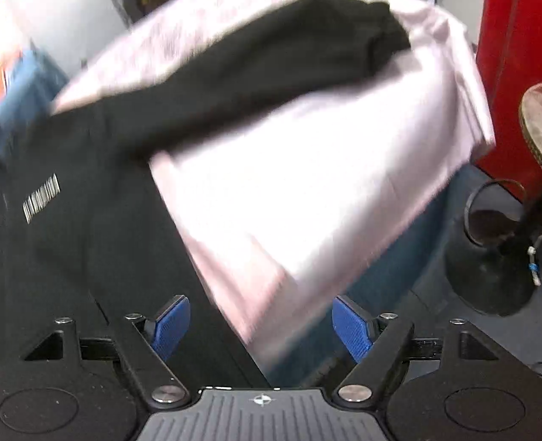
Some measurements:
Between point (325, 285) and point (191, 24), what's closest to the camera?
point (325, 285)
the depth at the pink cloth located at (315, 203), in cm? Don't guess: give "skip" if it isn't shown.
31.2 centimeters
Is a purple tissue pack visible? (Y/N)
N
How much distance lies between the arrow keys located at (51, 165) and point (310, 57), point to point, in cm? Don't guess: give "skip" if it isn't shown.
skip
